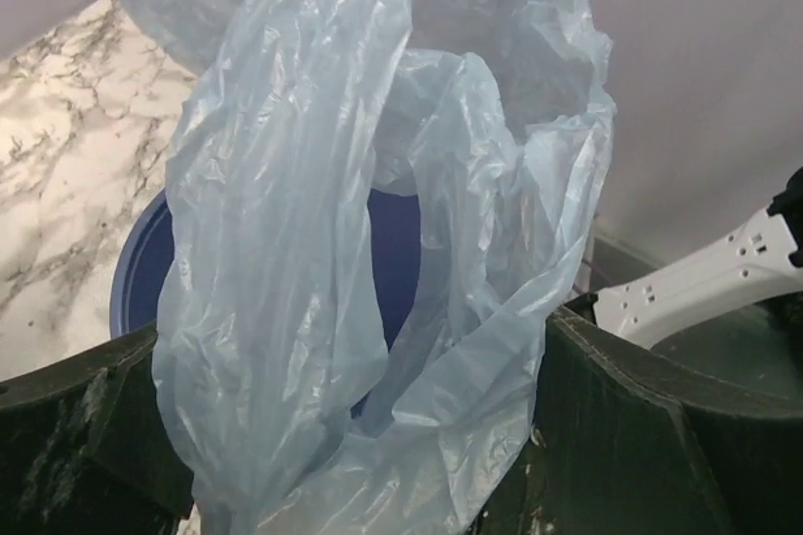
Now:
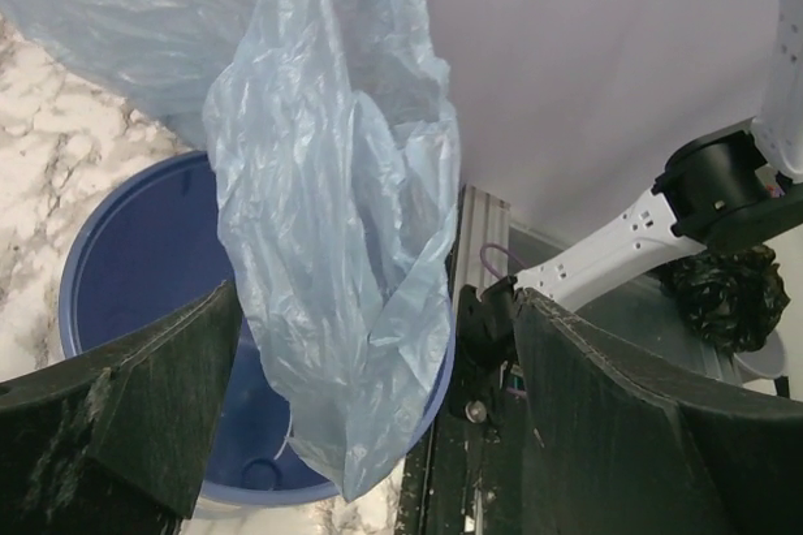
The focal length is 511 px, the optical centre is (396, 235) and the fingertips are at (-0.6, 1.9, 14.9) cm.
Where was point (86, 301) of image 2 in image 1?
[142, 286]
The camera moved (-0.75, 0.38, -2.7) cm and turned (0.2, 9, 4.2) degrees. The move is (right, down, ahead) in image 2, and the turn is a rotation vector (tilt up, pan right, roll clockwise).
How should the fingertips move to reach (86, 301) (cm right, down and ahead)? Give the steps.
Same point in image 1: (142, 286)
Lens distortion: small
Without the rotation = (142, 286) rotated by (-0.2, -9, -4.2) degrees = (38, 316)
Disparity in x = 38 - 86 = -48 px
Pixels from centre = 38 - 396 = -358 px
Depth = (focal length × move right - pixels from centre × move ahead) / disparity = (511 × (-0.75) - (-358) × (-2.7)) / (-48) = (-383.25 - 966.6) / (-48) = -1349.85 / (-48) = 28.1 cm
Right of the camera ≈ -17.3 cm
Down from the camera ≈ 3.7 cm
Offset = (right, down, depth) - fingertips = (-17.3, 3.7, 28.1) - (-0.6, 1.9, 14.9) = (-16.7, 1.8, 13.2) cm
If I closed now, would that point be between the fingertips? no
